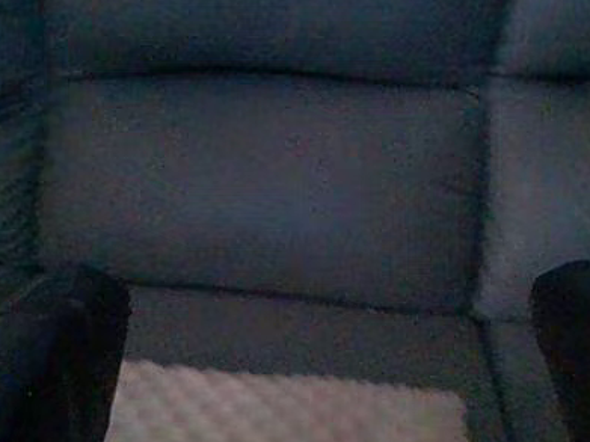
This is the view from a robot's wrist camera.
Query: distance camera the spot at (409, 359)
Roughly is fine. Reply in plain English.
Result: Estimated at 622 millimetres.
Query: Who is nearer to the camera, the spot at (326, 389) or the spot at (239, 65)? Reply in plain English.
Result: The spot at (326, 389) is closer.
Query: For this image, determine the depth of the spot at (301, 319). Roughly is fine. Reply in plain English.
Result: 682 millimetres from the camera.
